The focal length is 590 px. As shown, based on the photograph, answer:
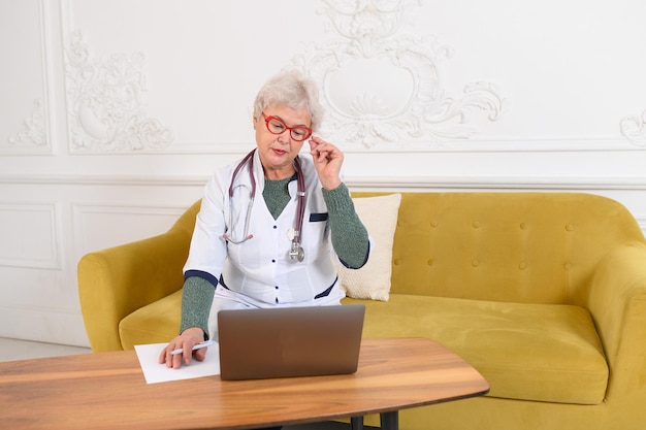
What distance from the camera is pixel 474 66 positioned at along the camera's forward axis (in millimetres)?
2705

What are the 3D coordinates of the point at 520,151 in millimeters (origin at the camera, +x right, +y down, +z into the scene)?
(895, -290, 2686)

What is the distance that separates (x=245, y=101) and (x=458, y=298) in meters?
1.47

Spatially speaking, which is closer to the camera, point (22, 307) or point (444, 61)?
point (444, 61)

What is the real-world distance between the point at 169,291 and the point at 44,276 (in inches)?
52.5

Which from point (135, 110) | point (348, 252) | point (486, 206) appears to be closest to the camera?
point (348, 252)

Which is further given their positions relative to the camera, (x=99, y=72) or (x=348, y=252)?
(x=99, y=72)

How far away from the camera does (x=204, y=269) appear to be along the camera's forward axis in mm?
1657

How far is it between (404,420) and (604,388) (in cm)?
62

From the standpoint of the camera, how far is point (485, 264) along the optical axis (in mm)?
2490

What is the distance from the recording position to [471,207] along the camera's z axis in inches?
100

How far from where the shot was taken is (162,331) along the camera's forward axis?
7.24 feet

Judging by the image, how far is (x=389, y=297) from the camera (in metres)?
2.48

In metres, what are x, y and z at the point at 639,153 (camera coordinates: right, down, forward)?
(1.37, -0.27, 2.56)

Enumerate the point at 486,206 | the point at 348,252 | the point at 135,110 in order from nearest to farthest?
the point at 348,252 → the point at 486,206 → the point at 135,110

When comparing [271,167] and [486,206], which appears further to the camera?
[486,206]

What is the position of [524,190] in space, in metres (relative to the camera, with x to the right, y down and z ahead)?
(0.92, -0.11, 2.70)

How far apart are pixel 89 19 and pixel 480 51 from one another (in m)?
2.14

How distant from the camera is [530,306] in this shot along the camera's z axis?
7.65 ft

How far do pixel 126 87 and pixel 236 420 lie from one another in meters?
2.62

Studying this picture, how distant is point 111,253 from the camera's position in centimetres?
234

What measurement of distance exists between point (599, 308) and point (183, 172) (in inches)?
84.0

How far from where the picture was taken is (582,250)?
239 cm
